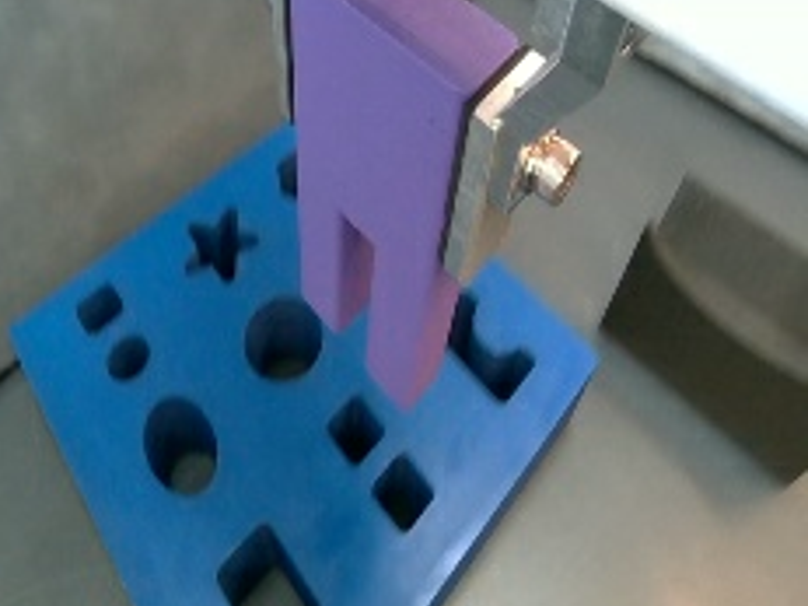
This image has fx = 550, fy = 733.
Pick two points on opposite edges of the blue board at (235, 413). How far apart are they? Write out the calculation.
Actual size ≈ 23.7 cm
Edges: (63, 290), (456, 571)
Apparent size = √((456 − 63)² + (571 − 290)²) = 483 px
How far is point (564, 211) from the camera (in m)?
0.408
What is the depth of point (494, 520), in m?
0.268
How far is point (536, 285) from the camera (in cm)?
37.5
